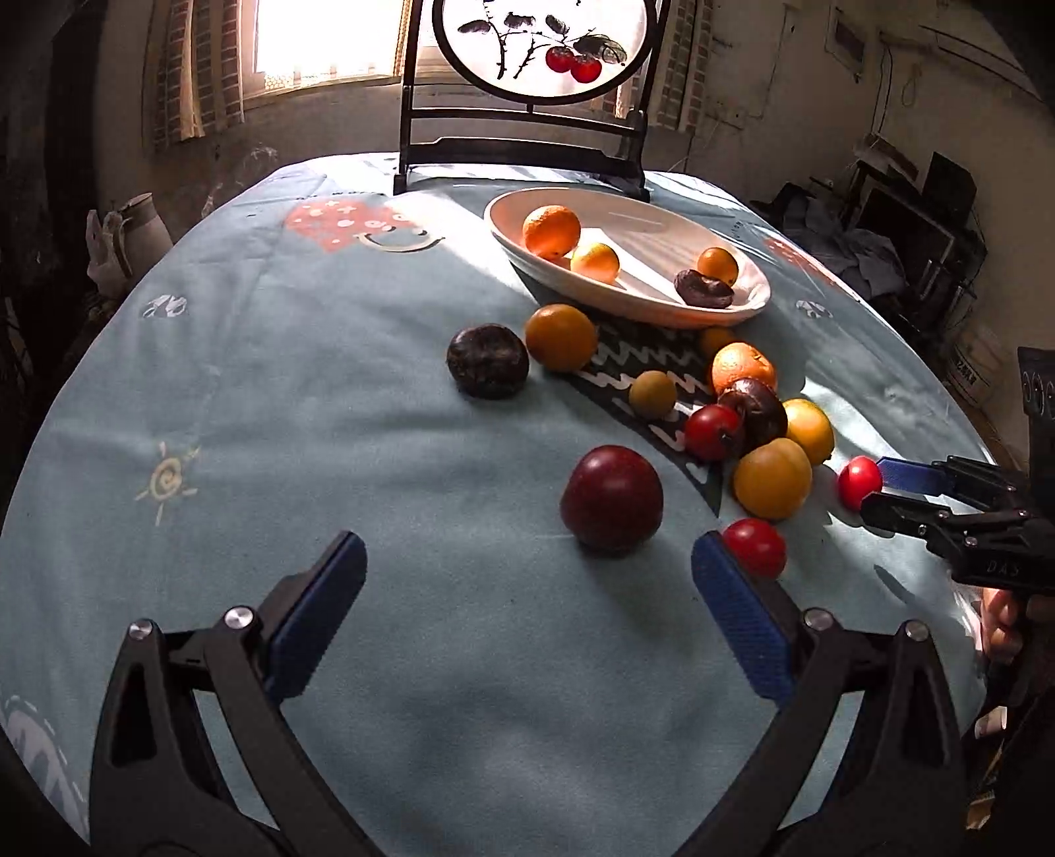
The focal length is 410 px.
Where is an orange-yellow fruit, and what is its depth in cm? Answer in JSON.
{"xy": [558, 334], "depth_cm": 20.9}
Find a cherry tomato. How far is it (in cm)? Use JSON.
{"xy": [759, 548], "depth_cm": 13.5}
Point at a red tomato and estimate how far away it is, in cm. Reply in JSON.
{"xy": [862, 477], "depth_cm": 17.1}
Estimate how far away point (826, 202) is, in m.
1.091
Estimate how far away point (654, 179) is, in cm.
66.3
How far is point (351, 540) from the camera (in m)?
0.099
